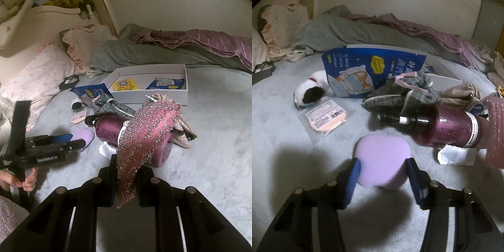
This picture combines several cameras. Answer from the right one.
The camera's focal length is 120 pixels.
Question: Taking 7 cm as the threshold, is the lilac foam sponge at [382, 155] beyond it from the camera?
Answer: yes

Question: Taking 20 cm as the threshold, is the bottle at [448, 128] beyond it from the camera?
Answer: no

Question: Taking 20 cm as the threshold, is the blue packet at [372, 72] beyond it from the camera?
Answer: no

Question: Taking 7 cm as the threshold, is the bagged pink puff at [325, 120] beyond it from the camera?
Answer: yes

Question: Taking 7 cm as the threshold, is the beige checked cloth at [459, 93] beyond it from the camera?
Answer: yes

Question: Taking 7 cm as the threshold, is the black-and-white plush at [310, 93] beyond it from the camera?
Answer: yes

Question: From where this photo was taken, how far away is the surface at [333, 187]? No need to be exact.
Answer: roughly 7 cm

